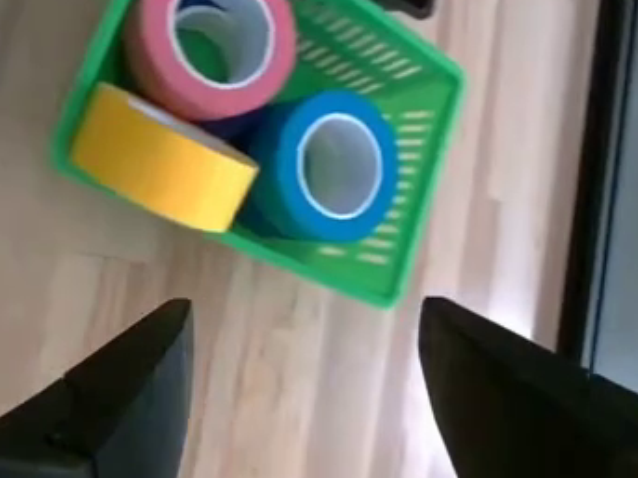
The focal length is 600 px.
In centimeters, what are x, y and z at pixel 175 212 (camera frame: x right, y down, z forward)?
(-4.4, -0.8, 17.9)

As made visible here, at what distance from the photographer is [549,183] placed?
1.313 feet

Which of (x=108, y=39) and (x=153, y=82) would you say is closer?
(x=108, y=39)

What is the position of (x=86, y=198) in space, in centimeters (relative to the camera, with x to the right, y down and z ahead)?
(-9.4, -1.7, 23.5)

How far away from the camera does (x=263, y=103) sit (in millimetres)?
220

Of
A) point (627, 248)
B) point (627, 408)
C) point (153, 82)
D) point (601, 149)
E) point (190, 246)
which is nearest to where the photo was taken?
point (627, 408)

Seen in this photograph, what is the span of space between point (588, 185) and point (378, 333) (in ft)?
0.621

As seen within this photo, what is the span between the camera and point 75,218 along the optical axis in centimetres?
23.3

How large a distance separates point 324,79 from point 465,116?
10.6cm

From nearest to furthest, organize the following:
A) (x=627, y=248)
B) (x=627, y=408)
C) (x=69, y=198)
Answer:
(x=627, y=408) < (x=69, y=198) < (x=627, y=248)

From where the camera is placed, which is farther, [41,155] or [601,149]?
[601,149]

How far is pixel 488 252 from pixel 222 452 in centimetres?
19.5

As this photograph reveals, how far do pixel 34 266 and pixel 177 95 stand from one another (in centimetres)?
8.8

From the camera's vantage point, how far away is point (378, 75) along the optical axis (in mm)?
279

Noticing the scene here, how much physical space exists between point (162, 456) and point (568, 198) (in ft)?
1.250

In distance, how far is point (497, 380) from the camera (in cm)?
8.2

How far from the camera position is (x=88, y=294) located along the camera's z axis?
0.777 ft

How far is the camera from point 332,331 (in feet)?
1.008

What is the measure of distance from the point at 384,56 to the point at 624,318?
1.914 metres

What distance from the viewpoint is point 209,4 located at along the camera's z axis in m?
0.228

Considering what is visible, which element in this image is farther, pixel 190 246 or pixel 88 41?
pixel 190 246

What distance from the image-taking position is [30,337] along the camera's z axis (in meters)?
0.225

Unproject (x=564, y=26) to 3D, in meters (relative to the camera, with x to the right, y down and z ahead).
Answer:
(0.158, -0.138, 0.404)
